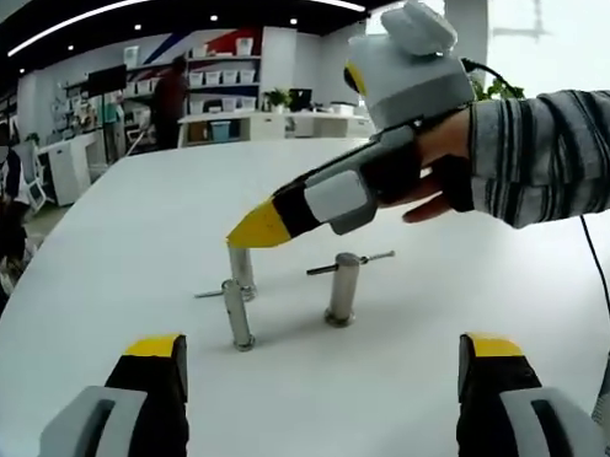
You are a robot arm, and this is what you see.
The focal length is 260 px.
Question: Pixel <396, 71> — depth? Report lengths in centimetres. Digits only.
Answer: 11.7

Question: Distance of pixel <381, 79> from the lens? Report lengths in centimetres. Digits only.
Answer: 12.1

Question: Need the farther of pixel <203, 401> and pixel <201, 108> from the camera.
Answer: pixel <201, 108>

